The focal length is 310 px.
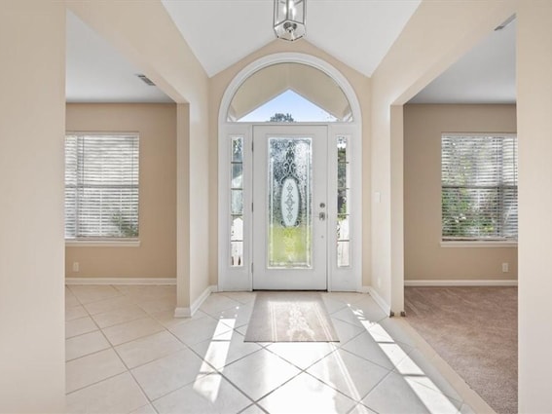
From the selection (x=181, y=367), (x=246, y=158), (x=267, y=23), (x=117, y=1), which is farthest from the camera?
(x=246, y=158)

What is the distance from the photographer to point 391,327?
2964 mm

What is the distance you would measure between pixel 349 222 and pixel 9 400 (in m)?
3.52

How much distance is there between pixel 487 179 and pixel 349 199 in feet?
7.03

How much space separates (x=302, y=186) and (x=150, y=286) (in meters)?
2.62

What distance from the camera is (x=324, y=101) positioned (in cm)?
411

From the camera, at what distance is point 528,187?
143 centimetres

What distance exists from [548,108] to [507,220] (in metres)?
3.88

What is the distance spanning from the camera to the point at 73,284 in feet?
15.0

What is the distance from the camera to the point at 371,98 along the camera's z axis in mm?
3990

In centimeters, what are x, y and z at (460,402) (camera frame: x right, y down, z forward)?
(113, 120, 186)

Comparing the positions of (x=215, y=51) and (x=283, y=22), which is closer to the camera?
(x=283, y=22)

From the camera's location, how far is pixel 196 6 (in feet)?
9.07

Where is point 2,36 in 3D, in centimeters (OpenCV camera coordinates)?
(-100, -63, 117)

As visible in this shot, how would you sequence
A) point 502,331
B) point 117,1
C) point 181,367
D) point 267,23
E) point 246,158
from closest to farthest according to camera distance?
point 117,1 → point 181,367 → point 502,331 → point 267,23 → point 246,158

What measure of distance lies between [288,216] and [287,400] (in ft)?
8.05

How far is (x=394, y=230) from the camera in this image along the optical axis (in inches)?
127

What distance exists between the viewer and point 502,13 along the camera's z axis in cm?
160

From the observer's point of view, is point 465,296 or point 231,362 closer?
point 231,362

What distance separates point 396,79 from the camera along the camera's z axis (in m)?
3.08

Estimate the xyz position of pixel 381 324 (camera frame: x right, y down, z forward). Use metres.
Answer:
(1.05, 1.17, 3.04)

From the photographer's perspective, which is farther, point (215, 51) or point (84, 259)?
point (84, 259)

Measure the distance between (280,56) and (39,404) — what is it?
13.2ft
